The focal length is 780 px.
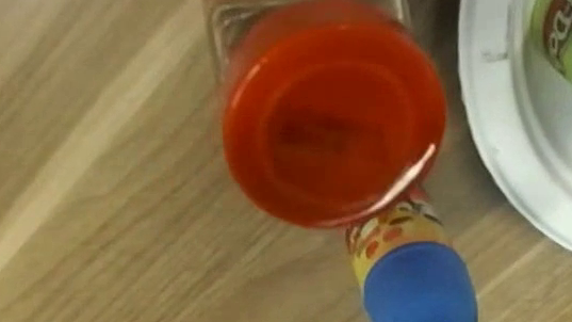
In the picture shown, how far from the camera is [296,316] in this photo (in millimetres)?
306

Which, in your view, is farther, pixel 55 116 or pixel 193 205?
pixel 193 205

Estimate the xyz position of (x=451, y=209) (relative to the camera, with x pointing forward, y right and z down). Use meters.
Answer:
(0.291, 0.061, 0.018)

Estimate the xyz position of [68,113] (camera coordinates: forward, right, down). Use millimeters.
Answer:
(256, -71, -15)

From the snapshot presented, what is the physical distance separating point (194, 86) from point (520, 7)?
0.339 ft

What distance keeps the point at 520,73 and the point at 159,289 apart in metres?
0.149

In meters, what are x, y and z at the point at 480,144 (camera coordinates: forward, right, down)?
(0.257, 0.063, -0.005)

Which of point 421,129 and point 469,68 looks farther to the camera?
point 469,68

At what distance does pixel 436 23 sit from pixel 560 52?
41 millimetres

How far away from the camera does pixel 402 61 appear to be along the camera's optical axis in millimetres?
145

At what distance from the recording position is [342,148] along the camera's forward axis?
15.2 centimetres

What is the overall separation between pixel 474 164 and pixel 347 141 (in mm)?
143

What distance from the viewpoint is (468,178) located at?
285 millimetres

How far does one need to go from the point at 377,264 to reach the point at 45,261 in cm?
12.5

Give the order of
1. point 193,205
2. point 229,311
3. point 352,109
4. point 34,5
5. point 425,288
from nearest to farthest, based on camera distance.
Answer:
1. point 352,109
2. point 425,288
3. point 34,5
4. point 193,205
5. point 229,311

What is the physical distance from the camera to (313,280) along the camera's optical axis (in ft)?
0.981

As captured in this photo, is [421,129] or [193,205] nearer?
[421,129]

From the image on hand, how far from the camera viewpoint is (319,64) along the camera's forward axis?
0.143 metres

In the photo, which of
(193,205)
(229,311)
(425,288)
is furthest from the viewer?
(229,311)

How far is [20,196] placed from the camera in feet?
0.879

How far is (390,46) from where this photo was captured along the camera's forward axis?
14.4 cm

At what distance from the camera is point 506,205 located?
29.3 centimetres

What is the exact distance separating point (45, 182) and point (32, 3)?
2.41 inches
